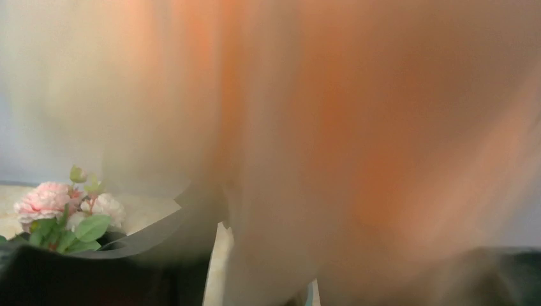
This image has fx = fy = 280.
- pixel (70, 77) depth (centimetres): 41.0
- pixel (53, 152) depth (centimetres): 50.4
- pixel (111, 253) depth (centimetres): 6.3
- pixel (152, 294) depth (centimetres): 6.6
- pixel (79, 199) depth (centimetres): 45.9
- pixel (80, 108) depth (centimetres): 44.3
